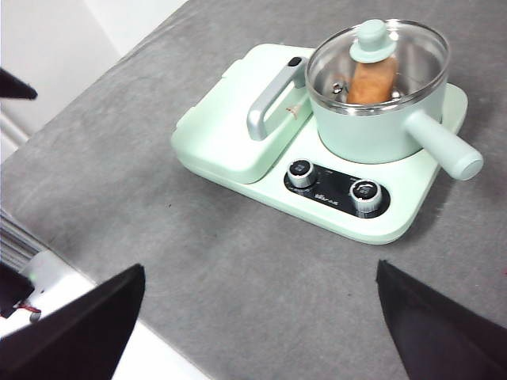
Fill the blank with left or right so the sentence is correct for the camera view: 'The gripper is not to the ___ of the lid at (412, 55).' right
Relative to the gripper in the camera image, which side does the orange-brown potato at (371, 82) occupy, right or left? right
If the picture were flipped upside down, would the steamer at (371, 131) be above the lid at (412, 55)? yes
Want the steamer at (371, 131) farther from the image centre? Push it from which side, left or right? left
